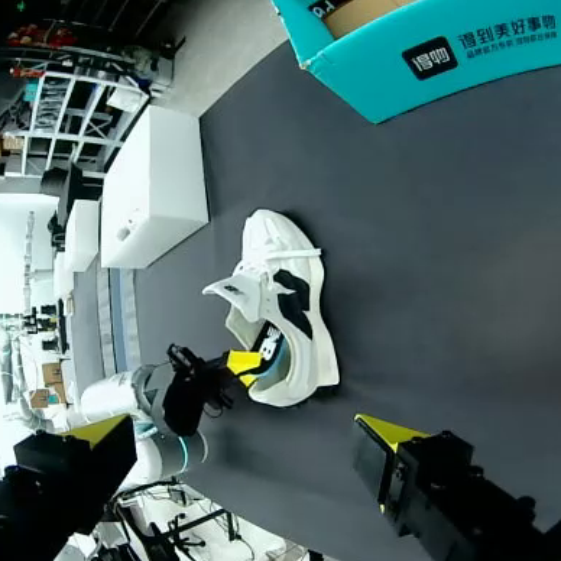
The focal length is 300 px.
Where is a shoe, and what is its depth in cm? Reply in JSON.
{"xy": [272, 292], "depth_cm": 38.9}
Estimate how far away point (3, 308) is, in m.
3.416
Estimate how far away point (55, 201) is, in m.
4.005
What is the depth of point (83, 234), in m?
1.452
